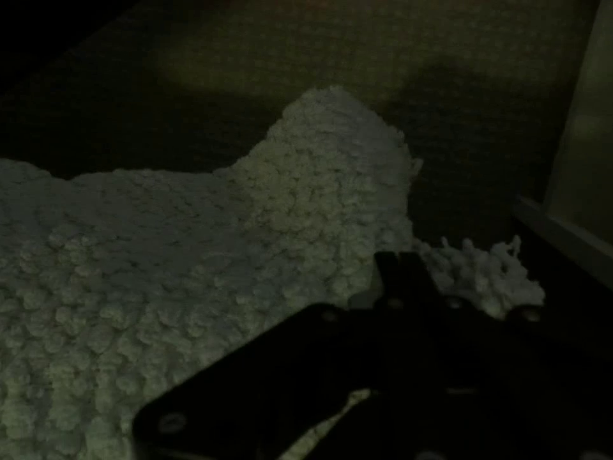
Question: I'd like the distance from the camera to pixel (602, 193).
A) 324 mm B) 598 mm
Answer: B

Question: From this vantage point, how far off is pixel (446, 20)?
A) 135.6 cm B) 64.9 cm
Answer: B

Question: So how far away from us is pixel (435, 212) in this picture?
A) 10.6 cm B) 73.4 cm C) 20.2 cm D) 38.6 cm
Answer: B

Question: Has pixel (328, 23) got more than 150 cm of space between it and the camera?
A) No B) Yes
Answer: A

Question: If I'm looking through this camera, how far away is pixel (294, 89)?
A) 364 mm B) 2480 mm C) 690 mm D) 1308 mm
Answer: C

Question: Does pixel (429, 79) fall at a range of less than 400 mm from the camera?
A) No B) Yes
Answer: A

